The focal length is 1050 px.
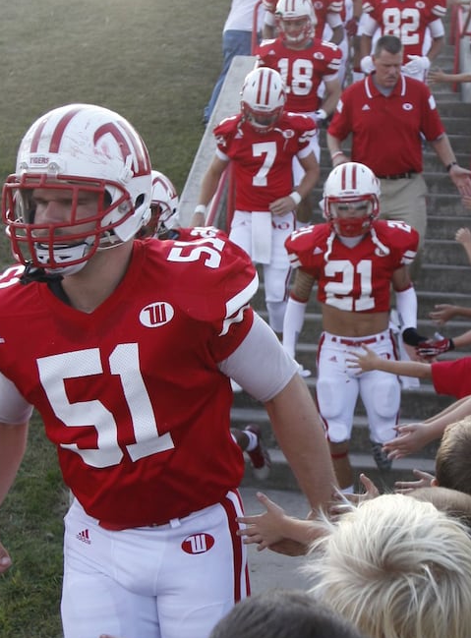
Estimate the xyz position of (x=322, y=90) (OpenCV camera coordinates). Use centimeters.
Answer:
(80, -211, 959)

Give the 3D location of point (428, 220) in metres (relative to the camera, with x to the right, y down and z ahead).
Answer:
(1.80, -0.92, 9.69)

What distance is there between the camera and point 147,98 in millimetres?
13352

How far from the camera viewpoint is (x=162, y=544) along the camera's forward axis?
3.22 metres

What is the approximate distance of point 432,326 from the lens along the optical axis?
27.3 feet

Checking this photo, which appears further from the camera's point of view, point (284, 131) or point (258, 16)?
point (258, 16)

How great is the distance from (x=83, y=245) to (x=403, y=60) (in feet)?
25.3

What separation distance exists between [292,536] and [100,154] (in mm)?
1235

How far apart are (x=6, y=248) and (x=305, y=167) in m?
3.17

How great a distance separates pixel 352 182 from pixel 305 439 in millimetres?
3656

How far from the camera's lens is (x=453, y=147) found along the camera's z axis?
11.0 meters

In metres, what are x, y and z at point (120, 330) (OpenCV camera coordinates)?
(-0.34, 0.03, 3.09)

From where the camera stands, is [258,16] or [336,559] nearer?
[336,559]

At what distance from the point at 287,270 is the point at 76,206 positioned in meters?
5.38

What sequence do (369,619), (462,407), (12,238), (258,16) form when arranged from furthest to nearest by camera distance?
(258,16) > (462,407) > (12,238) > (369,619)

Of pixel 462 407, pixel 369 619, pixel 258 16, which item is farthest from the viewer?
pixel 258 16

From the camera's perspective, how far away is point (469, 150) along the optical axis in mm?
10940

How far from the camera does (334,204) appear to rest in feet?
22.2

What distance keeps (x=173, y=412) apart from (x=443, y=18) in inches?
490

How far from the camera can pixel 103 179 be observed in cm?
309

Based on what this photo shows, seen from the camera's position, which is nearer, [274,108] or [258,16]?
[274,108]

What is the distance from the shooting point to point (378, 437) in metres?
6.84

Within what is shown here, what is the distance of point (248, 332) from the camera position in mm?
3218
